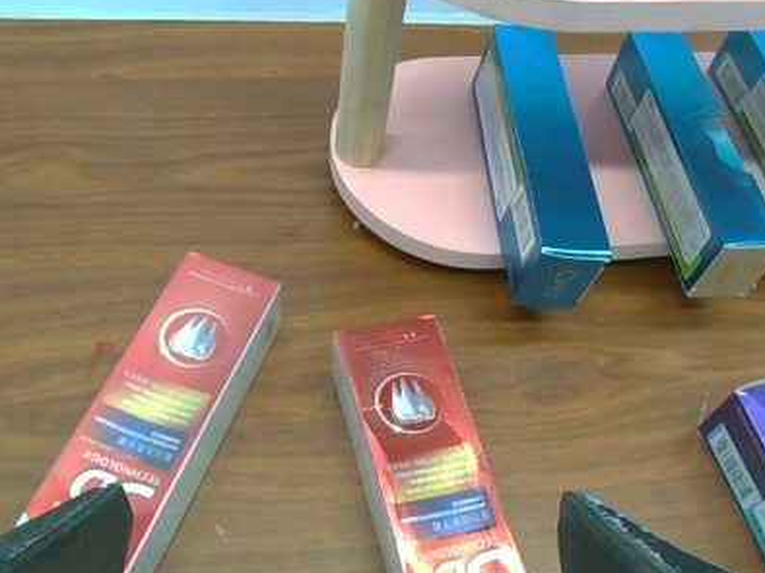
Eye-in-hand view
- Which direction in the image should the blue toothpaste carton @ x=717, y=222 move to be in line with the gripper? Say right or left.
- left
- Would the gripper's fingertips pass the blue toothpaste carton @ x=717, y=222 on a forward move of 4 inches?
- no
